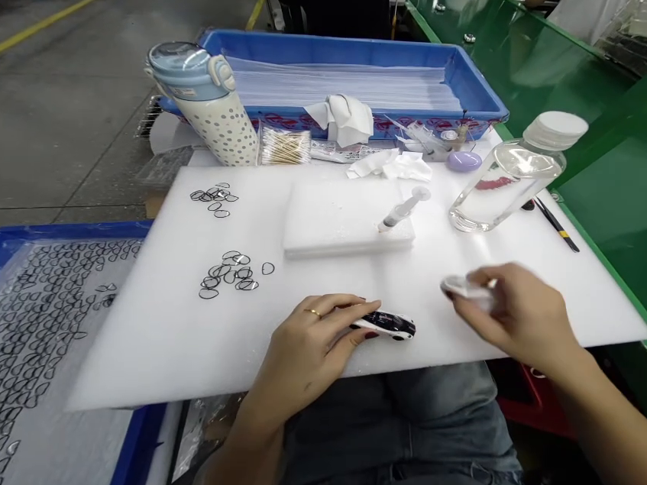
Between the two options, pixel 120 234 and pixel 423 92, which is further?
pixel 120 234

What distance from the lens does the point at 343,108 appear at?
0.36 metres

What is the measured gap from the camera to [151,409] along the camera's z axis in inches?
15.66

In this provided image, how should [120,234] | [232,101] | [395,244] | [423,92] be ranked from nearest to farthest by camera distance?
[395,244], [232,101], [423,92], [120,234]

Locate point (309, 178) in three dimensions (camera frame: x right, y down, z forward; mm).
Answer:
(-17, -130, 382)

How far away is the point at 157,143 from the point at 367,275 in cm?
51.3

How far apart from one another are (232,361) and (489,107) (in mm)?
636

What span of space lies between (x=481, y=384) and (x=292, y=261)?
0.36 metres

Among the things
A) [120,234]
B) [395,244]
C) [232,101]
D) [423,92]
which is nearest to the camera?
[395,244]

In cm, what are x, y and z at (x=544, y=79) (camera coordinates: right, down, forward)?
(129.4, -128.0, 117.5)

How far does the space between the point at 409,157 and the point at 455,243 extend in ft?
0.65

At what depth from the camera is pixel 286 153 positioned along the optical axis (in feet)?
1.34

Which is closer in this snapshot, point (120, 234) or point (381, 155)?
point (381, 155)

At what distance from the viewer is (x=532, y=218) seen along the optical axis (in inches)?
11.81

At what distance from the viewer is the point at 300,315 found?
23.0cm

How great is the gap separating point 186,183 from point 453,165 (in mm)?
410

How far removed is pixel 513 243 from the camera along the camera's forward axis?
0.28m

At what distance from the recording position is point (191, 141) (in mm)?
492

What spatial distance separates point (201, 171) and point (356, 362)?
409 mm

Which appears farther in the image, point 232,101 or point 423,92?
point 423,92

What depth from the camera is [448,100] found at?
1.606ft

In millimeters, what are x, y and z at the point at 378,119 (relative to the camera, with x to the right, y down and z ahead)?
(94, -273, 392)

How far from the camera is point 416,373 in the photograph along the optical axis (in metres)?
0.33
